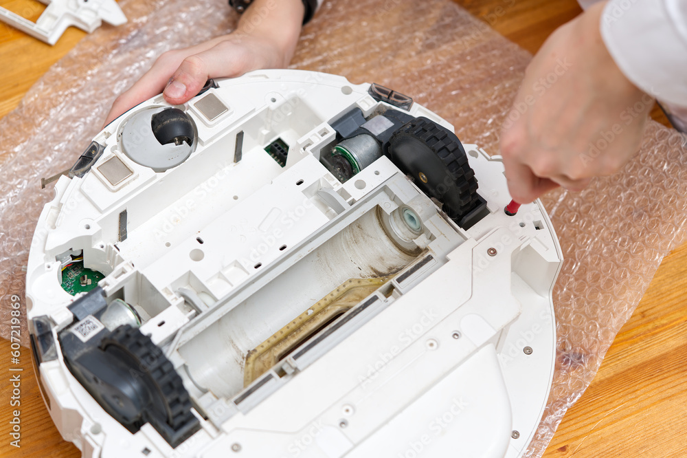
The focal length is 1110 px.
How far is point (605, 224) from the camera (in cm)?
88.5
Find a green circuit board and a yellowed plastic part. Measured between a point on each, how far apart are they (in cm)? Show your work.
Green circuit board: pixel (80, 278), depth ≈ 75.4 cm
Yellowed plastic part: pixel (308, 324), depth ≈ 74.9 cm
Offset in the image plane ≈ 15.9 cm
Depth offset = 75.4 - 74.9 = 0.5 cm
Total distance = √(offset in the image plane² + depth offset²) = √(15.9² + 0.5²) = 15.9 cm
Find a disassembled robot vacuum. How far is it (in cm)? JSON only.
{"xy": [290, 280], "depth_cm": 76.5}
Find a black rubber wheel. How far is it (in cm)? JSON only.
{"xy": [146, 381], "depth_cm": 66.6}
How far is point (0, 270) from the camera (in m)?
0.85
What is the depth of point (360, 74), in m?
0.95
